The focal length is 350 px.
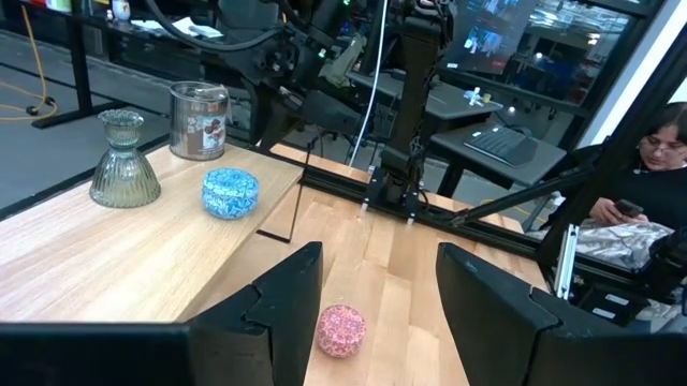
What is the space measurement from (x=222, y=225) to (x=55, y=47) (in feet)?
15.27

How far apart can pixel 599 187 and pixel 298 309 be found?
30.42 inches

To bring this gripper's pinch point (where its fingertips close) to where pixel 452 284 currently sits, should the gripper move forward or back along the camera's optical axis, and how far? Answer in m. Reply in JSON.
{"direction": "back", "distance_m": 0.017}

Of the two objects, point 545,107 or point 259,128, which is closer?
point 259,128

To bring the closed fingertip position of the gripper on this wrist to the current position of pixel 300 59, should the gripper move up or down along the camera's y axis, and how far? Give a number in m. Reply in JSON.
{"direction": "up", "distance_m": 0.170}

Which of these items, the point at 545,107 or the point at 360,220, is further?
the point at 545,107

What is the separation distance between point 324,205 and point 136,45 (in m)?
3.77

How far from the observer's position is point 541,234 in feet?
2.80

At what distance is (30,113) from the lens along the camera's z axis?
7.977 feet

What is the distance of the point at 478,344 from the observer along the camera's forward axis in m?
0.08

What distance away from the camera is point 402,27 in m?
0.59

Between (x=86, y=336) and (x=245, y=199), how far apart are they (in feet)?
1.21

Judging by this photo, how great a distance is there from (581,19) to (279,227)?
378.3cm

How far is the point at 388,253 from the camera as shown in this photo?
66.5cm

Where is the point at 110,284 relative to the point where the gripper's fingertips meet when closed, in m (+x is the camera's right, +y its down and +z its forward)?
(-0.206, 0.054, 0.176)

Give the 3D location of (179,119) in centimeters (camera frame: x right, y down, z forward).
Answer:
(-22.4, -10.4, 46.4)

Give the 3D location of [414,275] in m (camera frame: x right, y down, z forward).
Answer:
(0.124, 0.141, 0.629)

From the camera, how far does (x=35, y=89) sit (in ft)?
9.04

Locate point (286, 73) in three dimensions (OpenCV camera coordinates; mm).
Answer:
(-67, -137, 383)

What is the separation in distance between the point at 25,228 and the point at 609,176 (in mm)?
861

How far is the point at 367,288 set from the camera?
1.867ft

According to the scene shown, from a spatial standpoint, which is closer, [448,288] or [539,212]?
[448,288]

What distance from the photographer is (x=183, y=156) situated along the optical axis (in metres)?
0.49

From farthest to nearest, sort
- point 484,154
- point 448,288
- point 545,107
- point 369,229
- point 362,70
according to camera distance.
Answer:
point 545,107, point 362,70, point 484,154, point 369,229, point 448,288

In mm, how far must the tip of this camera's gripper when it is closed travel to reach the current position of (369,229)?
612

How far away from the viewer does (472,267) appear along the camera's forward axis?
0.280 ft

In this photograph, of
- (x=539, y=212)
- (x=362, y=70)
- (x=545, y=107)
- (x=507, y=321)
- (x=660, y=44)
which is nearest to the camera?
(x=507, y=321)
